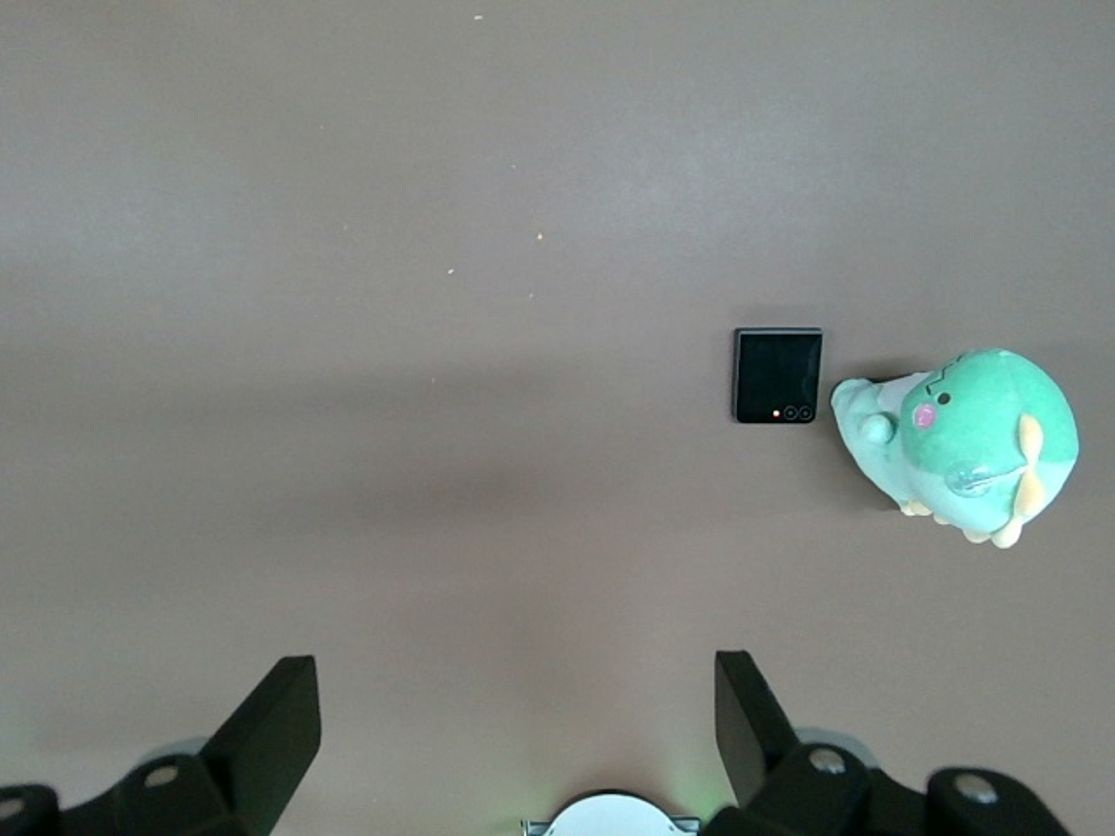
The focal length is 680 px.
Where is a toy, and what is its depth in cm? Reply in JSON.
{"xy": [969, 443], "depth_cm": 42.8}
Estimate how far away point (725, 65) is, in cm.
53.8
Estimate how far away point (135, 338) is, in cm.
61.3
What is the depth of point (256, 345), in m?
0.61
